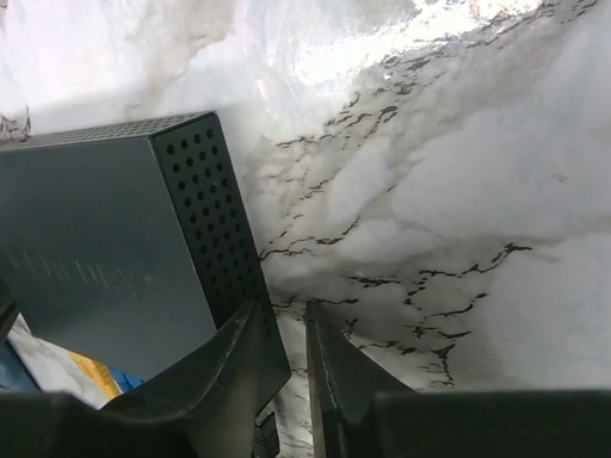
From the camera's point of view, is the spot at [571, 130] more than 20 centimetres away? Answer in JSON.
=> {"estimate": false}
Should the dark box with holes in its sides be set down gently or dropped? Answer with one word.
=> Gently
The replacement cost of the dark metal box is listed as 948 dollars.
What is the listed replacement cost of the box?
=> 948 dollars
What depth would a depth sensor at the camera report for the spot at [371, 258]? In centimetres, please. Answer in JSON.
=> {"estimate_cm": 12.9}
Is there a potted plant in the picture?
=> No, there is no potted plant in view.
What depth would a depth sensor at the camera report for the spot at [457, 369]? In centimetres, please. Answer in JSON.
=> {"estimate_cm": 12.8}
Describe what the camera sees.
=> A dark, box-shaped device with rows of round holes along its sides rests on a white marble-patterned surface with dark veins. Black gripper fingers reach in from the bottom edge, and a bit of yellow and blue shows at the lower left. Light reflects off the glossy surface near the top.
So how far away from us is the switch seen at [96, 247] in this picture? In centimetres, please. Answer in JSON.
=> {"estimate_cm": 16.1}
